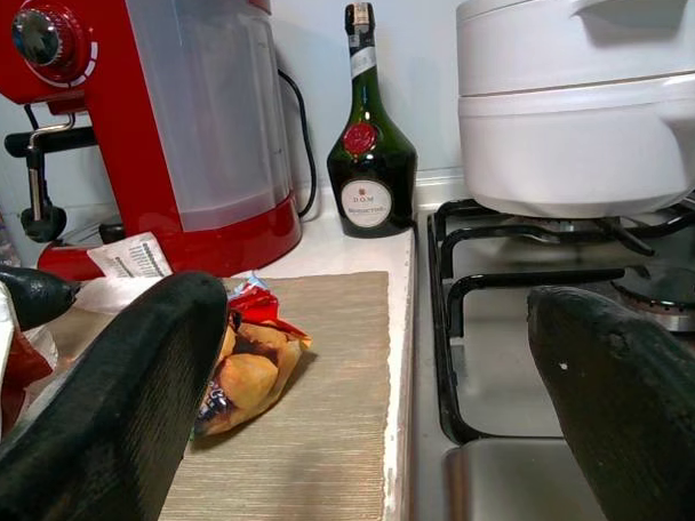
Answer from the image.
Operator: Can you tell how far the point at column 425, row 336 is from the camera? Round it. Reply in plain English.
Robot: The picture puts the point at column 425, row 336 at a depth of 28 cm.
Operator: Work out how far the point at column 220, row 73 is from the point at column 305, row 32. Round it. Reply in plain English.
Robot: As the crow flies, the point at column 220, row 73 to the point at column 305, row 32 is 18 cm.
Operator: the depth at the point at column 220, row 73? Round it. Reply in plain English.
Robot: Relative to the camera, the point at column 220, row 73 sits at a depth of 40 cm.
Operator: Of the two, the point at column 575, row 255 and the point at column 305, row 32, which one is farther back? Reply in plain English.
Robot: For the point at column 575, row 255 versus the point at column 305, row 32, the deeper object is the point at column 305, row 32.
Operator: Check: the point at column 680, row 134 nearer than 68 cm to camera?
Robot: yes
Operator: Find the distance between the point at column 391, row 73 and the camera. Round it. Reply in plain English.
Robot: From where the picture was taken, the point at column 391, row 73 is about 54 cm away.
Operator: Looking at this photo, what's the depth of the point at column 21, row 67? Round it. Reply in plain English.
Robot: Along the camera's viewing axis, the point at column 21, row 67 is 39 cm out.
